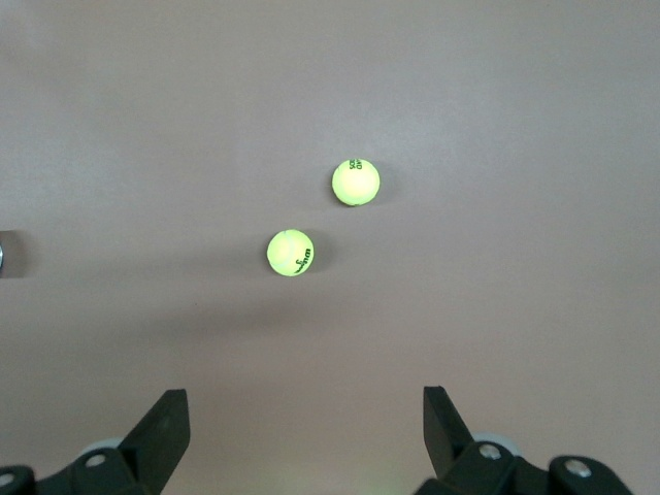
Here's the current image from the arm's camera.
### Check whether the distance from the camera to pixel (x=282, y=215) exceeds 50 centimetres.
yep

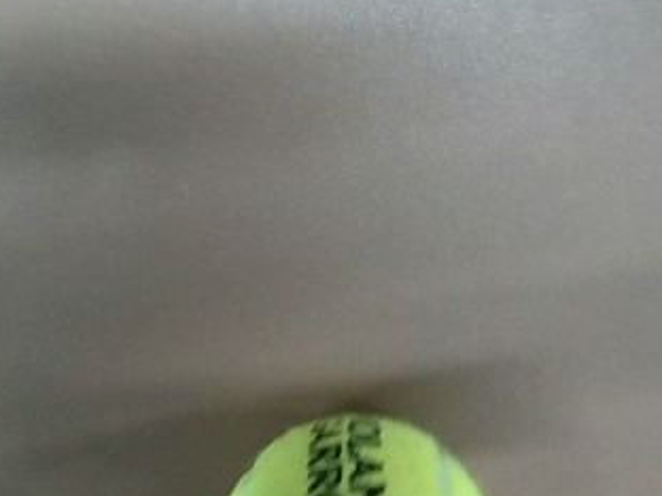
### Check whether the distance from the camera to pixel (x=656, y=232) exceeds 9 centimetres.
yep

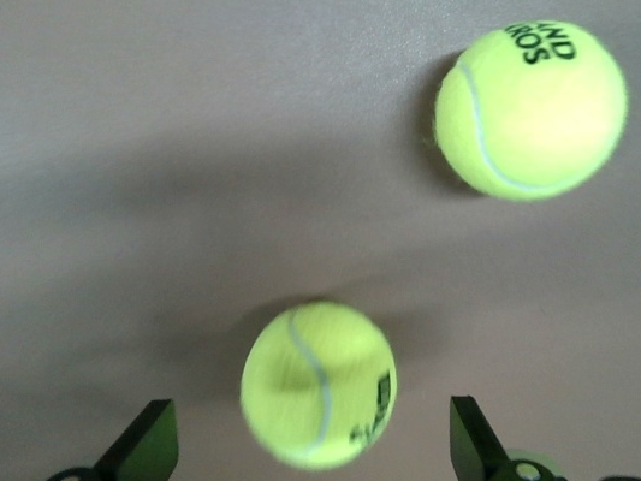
### Check whether the distance from the camera to pixel (x=199, y=379) exceeds 50 centimetres.
nope

